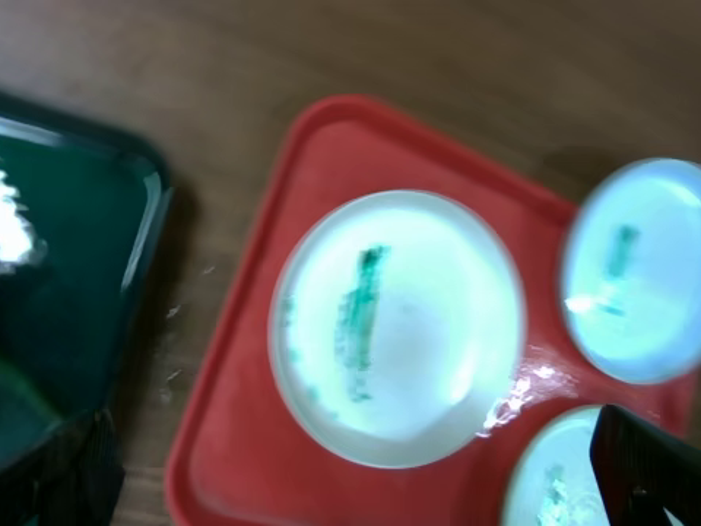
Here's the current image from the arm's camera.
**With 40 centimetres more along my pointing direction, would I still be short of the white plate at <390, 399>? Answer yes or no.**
no

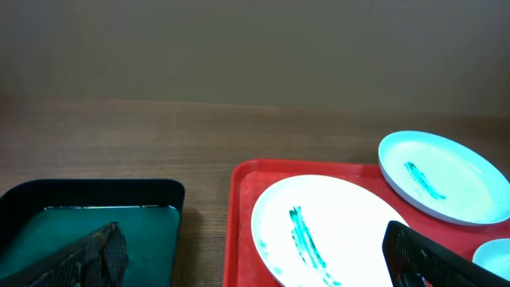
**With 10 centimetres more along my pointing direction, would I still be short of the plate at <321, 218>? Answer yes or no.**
yes

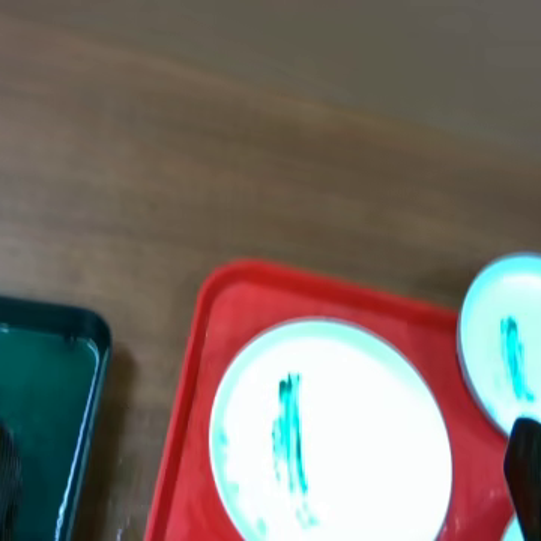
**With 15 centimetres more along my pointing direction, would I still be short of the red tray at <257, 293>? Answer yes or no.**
yes

